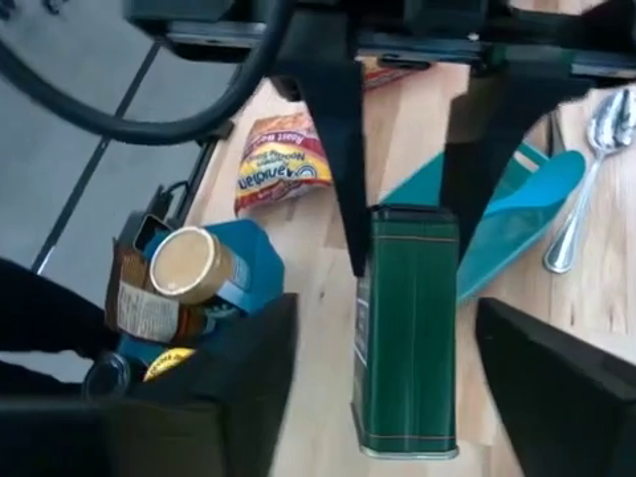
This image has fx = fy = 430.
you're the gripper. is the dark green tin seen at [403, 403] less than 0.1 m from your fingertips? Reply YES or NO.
YES

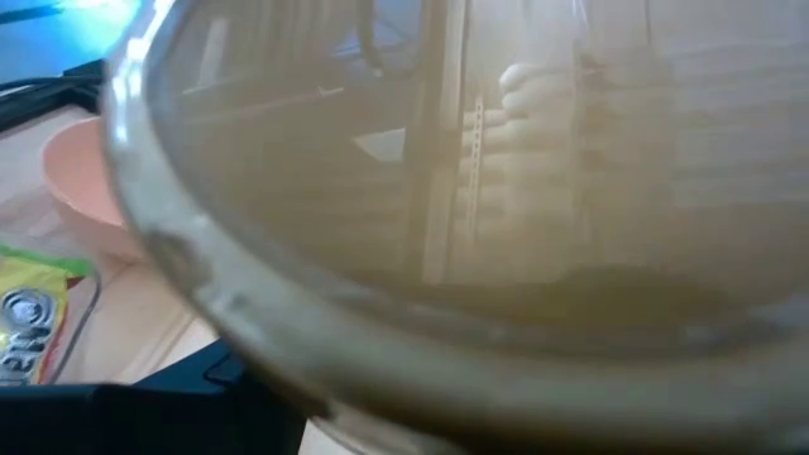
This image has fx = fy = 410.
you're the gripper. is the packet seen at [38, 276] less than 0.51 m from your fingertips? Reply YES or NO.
YES

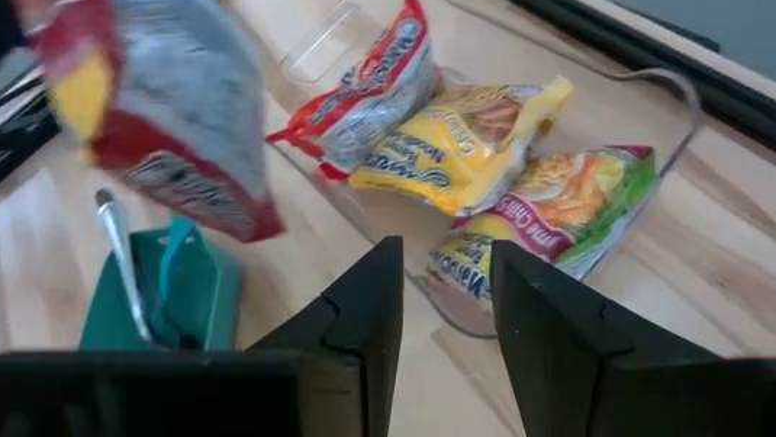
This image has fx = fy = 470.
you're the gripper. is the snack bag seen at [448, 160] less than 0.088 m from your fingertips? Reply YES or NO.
NO

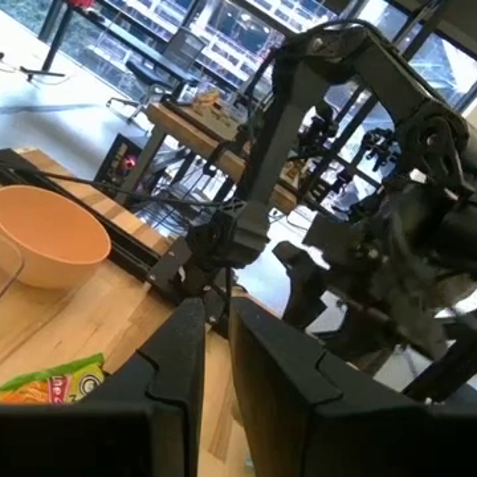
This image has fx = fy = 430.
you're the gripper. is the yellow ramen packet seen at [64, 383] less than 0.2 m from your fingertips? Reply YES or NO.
NO

